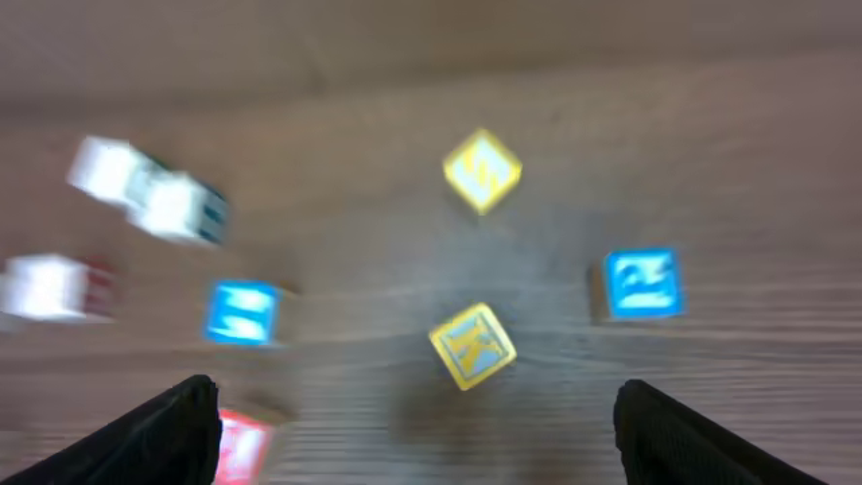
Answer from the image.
<question>The gripper must shift which way to line up with the blue cube at 244,305, left or right?</question>
<answer>left</answer>
<question>How far is it, along the gripper's heading, from the fingertips to the blue cube at 244,305 (inches)? Roughly is fine. Leave out the unit.</question>
<answer>4</answer>
